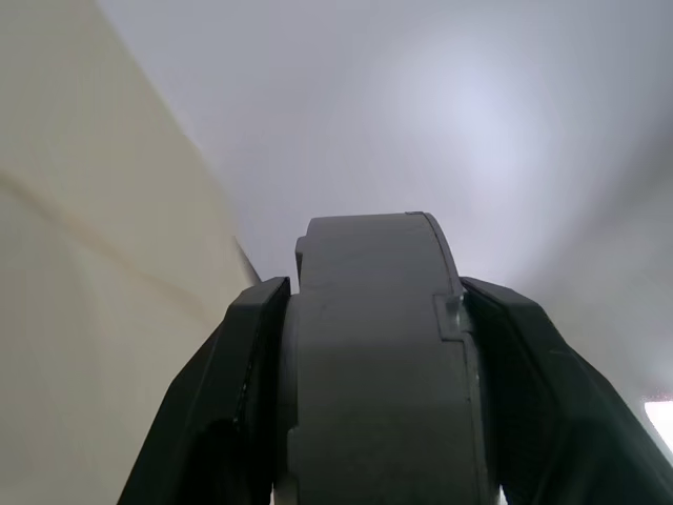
Relative to the camera, the spot at (340, 256) sits at a depth of 8.9 cm.
Relative to the camera, the spot at (364, 367) sits at a depth of 6.9 cm.
Relative to the camera, the spot at (406, 273) sits at a depth of 8.3 cm.
Relative to the camera, the spot at (302, 290) sits at a depth of 8.0 cm.
Relative to the camera, the spot at (592, 51) sits at a depth of 82.0 cm.
Relative to the camera, the spot at (454, 334) sits at a depth of 7.2 cm.
